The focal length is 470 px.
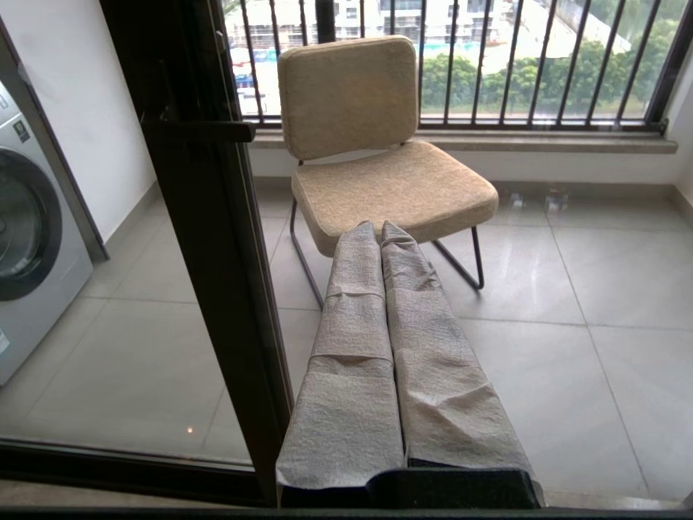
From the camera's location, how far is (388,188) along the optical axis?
61.49 inches

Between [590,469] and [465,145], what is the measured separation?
131.5cm

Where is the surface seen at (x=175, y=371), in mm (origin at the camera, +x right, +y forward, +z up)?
(-526, 1425, -347)

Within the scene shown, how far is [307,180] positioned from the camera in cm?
161.6

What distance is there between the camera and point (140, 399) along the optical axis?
137.7 centimetres

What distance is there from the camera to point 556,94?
77.99 inches

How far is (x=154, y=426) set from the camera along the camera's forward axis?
131.3cm

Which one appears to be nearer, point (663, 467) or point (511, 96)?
point (663, 467)

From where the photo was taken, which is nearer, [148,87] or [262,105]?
[148,87]

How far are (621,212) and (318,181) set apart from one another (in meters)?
1.283

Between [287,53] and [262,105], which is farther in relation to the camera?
[262,105]

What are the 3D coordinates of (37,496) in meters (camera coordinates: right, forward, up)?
(-0.788, 1.164, -0.604)

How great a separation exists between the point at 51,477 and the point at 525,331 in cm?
143.6

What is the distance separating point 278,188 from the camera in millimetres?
2261

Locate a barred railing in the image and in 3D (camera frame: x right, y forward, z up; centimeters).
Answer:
(525,65), at (73.4, 194.1, 79.2)

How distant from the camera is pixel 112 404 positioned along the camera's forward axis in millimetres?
1372

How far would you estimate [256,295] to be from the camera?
67.6 centimetres

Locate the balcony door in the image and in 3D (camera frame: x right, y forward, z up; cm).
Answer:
(214, 252), at (-17.0, 60.6, 0.8)

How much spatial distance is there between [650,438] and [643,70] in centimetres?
144.0

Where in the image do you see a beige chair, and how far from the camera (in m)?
[380,151], 1.778 m
